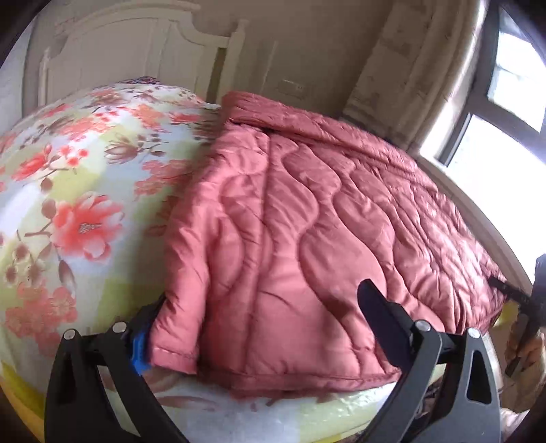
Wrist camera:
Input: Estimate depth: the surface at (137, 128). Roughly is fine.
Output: Approximately 27 centimetres.
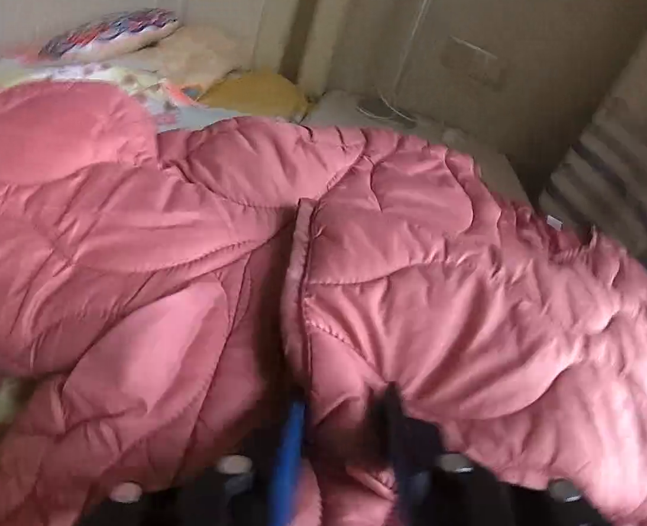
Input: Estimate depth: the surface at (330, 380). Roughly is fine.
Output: Approximately 11 centimetres.
